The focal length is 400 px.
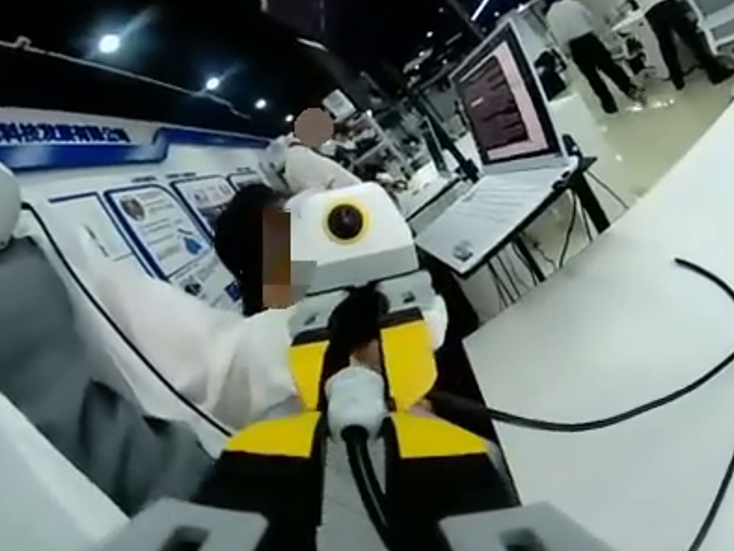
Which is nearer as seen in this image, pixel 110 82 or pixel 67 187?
pixel 67 187

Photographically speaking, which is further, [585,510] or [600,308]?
[600,308]

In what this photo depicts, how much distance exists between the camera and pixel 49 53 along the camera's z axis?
1.701m

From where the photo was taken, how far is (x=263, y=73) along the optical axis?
399.8 cm

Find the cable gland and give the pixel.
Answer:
(353, 401)

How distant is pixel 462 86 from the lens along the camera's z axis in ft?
2.506

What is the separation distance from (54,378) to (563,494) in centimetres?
42.2

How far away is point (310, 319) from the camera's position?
8.53 inches

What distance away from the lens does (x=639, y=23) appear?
2555 mm

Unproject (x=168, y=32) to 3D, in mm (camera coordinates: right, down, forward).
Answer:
(-1631, -1948, 2443)

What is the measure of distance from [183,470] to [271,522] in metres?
0.235

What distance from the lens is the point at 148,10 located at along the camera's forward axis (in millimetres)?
2070

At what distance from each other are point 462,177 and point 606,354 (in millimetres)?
1152

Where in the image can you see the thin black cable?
(366, 492)

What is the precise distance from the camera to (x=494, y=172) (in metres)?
0.805

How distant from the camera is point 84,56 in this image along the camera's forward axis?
2.007 m

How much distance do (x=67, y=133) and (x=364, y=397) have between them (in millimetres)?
2713

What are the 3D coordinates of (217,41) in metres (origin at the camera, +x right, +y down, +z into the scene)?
(-1.403, -2.146, 2.977)

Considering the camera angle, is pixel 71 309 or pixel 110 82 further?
pixel 110 82
